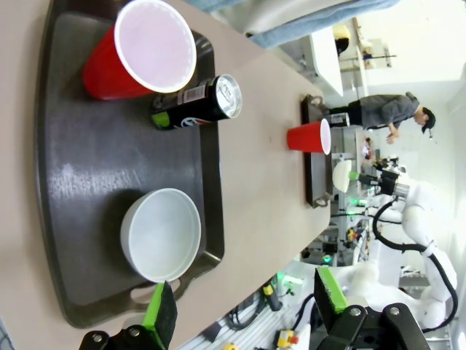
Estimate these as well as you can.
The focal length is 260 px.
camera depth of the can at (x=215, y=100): 0.292 m
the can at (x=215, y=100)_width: 0.048 m
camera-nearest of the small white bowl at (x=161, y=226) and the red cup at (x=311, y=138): the small white bowl
